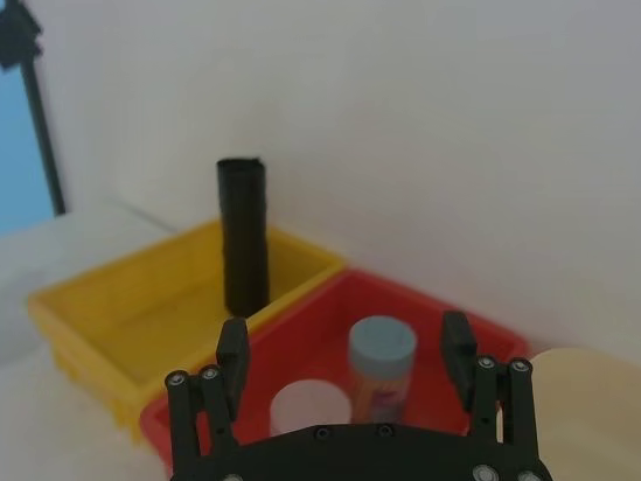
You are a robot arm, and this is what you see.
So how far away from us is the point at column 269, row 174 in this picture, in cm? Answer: 50.6 centimetres
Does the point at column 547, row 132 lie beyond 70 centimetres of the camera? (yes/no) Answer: No
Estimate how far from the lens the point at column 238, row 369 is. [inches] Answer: 6.1 inches
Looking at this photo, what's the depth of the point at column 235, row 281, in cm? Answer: 45.7 centimetres
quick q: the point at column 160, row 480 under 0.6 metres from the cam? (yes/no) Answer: Yes
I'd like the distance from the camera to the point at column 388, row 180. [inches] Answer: 16.2 inches
